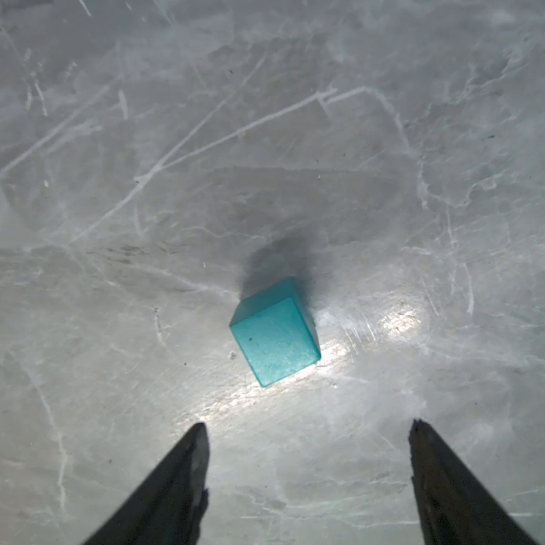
Relative to the end effector, the teal wooden cube seen at column 276, row 330 falls on the left.
In the gripper's forward direction, the gap from the tips to the teal wooden cube seen at column 276, row 330 measures 4.1 cm.
